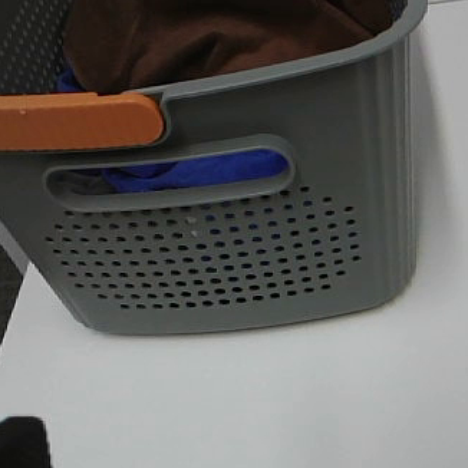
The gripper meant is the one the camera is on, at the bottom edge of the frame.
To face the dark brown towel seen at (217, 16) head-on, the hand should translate 75 mm to the left and 67 mm up.
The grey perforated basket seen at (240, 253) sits 284 mm from the gripper's fingertips.
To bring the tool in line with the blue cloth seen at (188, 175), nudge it left.
